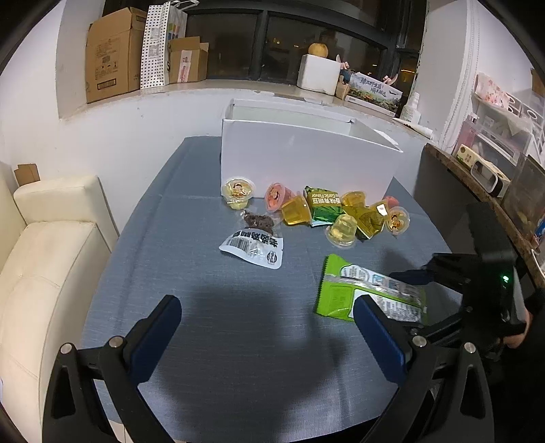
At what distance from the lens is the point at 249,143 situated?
0.835 feet

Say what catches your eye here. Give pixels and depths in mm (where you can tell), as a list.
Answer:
- dark counter (443,191): 760 mm
- white box (307,164): 284 mm
- cream sofa (37,259)
- table (238,341): 168 mm
- silver packet (254,245): 231 mm

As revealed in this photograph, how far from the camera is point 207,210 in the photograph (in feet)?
0.932

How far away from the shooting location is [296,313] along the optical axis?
0.195 m

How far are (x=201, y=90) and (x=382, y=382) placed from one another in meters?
0.683

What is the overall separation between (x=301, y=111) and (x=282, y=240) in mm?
323

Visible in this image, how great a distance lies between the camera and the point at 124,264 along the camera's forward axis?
0.200 m

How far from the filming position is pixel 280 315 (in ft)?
0.629

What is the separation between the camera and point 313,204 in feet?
0.965

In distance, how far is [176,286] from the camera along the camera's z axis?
0.196m

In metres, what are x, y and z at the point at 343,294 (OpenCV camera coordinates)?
(0.075, 0.059, 0.197)

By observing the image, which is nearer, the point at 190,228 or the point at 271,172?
the point at 190,228

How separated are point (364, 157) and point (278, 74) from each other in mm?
929

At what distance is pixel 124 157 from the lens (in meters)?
0.537

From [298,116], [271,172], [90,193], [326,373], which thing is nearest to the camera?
[326,373]

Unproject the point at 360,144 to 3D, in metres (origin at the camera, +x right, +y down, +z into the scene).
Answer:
(0.134, -0.132, 0.262)

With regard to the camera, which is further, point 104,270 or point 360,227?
point 360,227

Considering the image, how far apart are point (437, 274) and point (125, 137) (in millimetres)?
797
